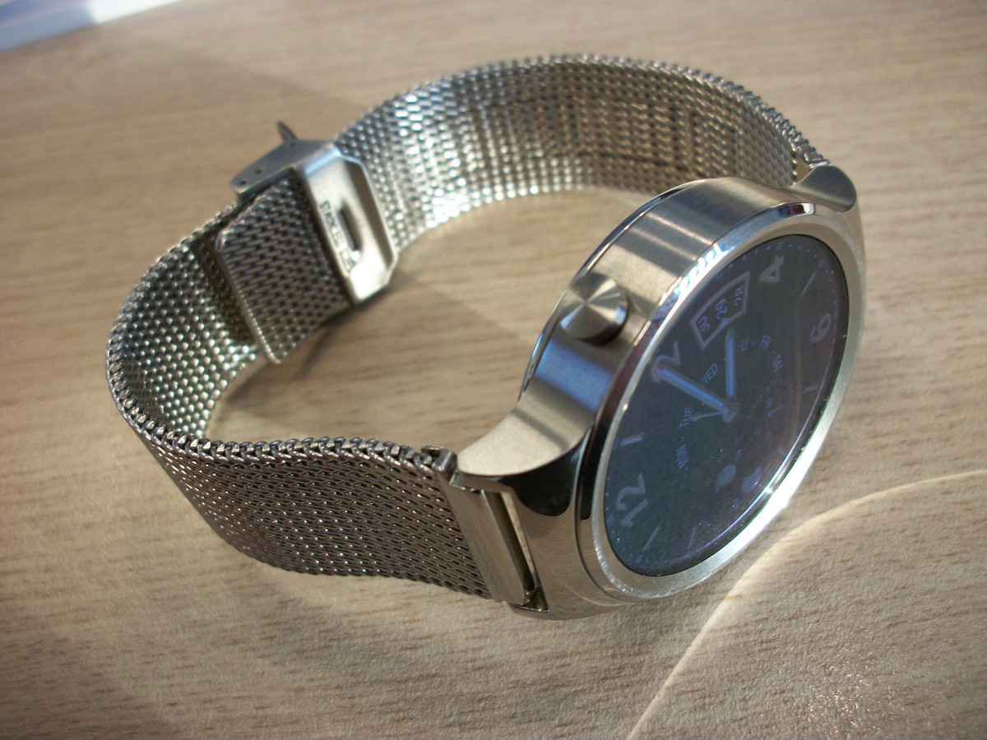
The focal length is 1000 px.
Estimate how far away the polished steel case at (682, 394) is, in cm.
9.8
